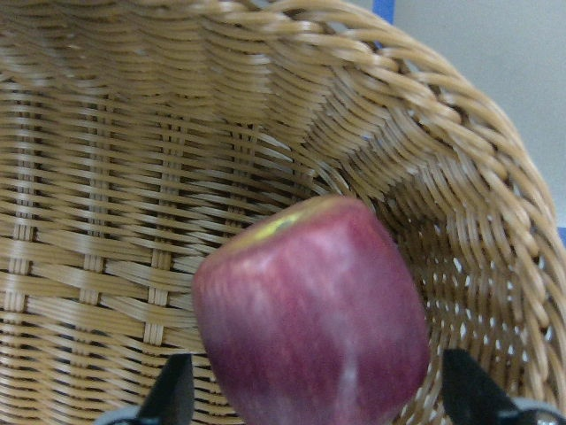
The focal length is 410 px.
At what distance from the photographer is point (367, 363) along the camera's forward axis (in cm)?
12.5

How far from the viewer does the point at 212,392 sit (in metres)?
0.200

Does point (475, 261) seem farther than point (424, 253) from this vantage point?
No

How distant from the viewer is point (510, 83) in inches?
7.60

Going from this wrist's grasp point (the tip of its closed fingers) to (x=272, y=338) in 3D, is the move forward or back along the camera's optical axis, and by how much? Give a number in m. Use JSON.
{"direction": "back", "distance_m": 0.036}

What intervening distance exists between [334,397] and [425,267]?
0.259 ft

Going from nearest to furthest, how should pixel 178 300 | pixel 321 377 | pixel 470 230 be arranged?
1. pixel 321 377
2. pixel 470 230
3. pixel 178 300

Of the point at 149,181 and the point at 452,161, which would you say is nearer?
the point at 452,161

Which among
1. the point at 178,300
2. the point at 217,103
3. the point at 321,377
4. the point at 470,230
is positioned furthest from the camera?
the point at 178,300

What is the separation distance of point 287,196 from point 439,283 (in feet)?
0.248

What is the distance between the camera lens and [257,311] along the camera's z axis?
0.125 meters

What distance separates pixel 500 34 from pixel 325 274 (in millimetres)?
150

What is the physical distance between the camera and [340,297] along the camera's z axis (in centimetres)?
12.4

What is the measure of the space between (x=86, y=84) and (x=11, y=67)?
0.100 ft

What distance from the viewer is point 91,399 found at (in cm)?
20.3

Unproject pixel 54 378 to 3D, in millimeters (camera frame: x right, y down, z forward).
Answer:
(-113, 81, 200)

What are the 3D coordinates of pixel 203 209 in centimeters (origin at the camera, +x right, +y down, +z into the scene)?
(-3.7, -0.1, 19.0)

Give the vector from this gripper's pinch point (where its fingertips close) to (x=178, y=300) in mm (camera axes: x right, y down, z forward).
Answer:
(-62, -16, 35)

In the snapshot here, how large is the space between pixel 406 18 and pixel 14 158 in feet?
0.622

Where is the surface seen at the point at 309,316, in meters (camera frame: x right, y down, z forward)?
(0.007, 0.031, 0.123)

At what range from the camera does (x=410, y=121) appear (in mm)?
138

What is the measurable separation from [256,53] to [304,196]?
69mm

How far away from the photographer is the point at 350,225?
0.431ft

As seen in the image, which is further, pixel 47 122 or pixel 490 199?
pixel 47 122

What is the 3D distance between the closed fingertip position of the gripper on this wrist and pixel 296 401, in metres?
0.035

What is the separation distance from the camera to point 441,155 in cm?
14.3

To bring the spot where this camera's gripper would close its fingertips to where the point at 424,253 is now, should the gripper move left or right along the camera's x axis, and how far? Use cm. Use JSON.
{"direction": "right", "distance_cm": 4.9}
